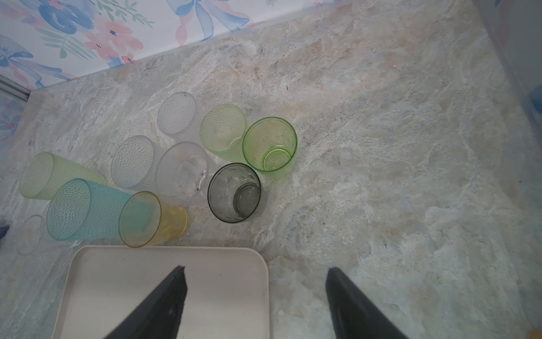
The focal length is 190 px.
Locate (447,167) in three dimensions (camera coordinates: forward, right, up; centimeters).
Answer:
(25.8, 26.0, 0.1)

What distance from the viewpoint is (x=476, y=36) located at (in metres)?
0.296

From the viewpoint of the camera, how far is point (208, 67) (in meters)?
0.430

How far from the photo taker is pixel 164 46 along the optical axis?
1.635ft

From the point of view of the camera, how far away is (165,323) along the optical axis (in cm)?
7.4

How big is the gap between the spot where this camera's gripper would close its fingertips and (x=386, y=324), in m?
0.055

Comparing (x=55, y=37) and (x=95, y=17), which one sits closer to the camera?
(x=95, y=17)

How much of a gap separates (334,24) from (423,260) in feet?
1.311

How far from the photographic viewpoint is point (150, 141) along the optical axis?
283 millimetres

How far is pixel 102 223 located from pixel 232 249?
191 mm

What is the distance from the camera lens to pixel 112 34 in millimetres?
468

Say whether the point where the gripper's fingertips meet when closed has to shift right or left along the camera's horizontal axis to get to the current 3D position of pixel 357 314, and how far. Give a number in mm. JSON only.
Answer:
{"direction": "right", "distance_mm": 37}

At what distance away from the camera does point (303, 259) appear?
0.895 feet

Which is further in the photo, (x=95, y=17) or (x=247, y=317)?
(x=95, y=17)

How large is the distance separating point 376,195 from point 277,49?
1.048ft

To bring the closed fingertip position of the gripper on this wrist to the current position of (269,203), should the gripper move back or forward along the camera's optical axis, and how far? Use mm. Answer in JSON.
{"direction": "forward", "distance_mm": 214}

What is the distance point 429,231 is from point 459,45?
11.00 inches

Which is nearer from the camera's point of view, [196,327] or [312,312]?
[312,312]

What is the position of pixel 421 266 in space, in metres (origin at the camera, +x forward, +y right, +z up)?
(0.237, 0.206, -0.114)

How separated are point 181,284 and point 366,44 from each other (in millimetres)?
432

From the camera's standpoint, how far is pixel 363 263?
25.3 cm

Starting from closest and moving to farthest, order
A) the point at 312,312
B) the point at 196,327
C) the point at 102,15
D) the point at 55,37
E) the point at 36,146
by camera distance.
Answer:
the point at 312,312 → the point at 196,327 → the point at 102,15 → the point at 55,37 → the point at 36,146

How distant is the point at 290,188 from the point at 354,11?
1.146 ft

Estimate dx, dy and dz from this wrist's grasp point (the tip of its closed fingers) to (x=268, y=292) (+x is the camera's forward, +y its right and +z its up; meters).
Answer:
(0.168, 0.017, -0.109)

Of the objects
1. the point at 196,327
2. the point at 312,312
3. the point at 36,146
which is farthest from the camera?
the point at 36,146

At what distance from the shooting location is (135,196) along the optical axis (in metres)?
0.286

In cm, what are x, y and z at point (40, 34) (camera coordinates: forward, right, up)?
(46.4, -52.9, 31.0)
